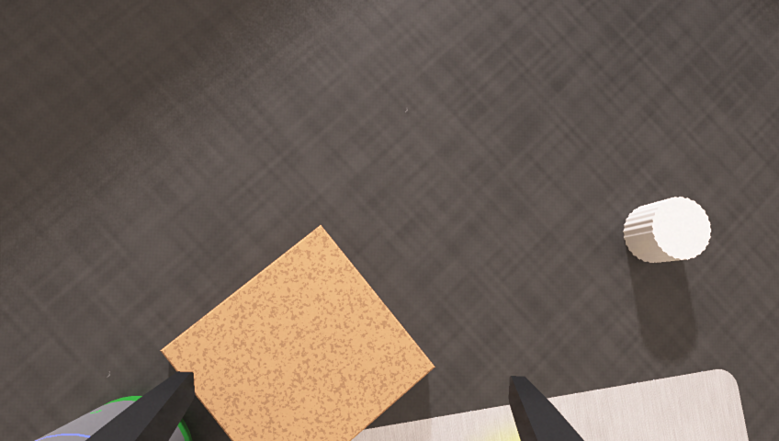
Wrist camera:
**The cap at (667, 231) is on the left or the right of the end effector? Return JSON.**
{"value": "right"}

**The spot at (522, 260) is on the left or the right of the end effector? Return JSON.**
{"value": "right"}

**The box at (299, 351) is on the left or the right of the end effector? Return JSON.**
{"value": "left"}

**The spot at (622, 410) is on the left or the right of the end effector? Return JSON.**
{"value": "right"}

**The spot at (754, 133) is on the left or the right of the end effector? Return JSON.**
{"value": "right"}

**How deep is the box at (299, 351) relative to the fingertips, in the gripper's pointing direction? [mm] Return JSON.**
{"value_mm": 169}

